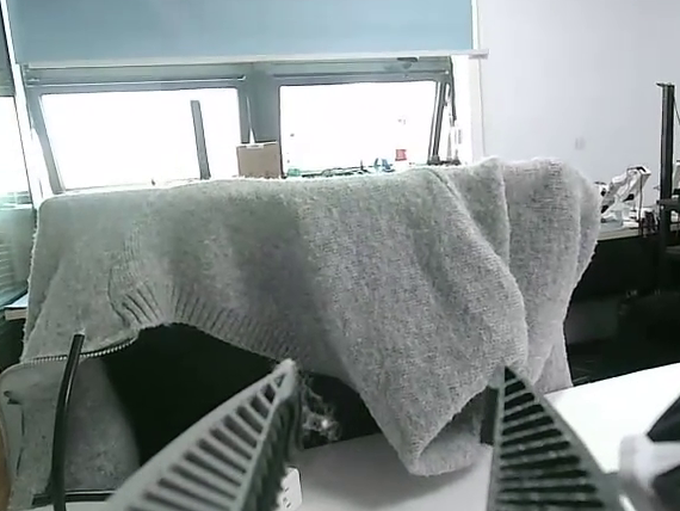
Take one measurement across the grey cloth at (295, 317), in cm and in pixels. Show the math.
Physical span ≈ 44.2 cm
Edges: (29, 317), (564, 317)
Apparent span = 564 − 29 = 535 px
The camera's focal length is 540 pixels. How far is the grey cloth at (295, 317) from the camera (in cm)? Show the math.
Distance from the camera = focal length × physical span ÷ apparent span = 540 × 44.2 ÷ 535 = 44.6 cm
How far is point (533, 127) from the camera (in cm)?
271.6
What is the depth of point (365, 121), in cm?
261.9
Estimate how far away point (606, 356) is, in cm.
209.8
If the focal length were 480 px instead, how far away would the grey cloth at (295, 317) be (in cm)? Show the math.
Distance from the camera = focal length × physical span ÷ apparent span = 480 × 44.2 ÷ 535 = 39.7 cm
